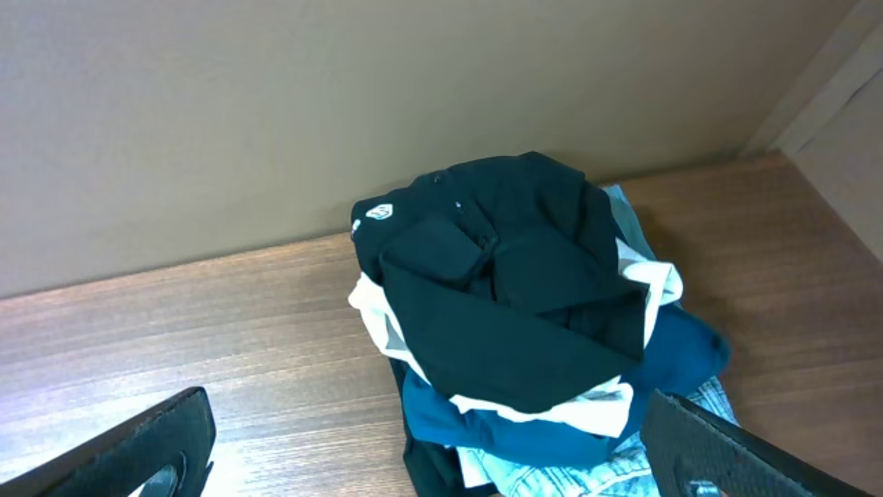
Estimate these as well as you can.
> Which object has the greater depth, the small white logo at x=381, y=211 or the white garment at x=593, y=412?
The small white logo
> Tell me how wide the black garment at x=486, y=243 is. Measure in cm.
Roughly 18.0 cm
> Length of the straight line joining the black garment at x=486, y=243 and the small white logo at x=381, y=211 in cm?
Roughly 9.4 cm
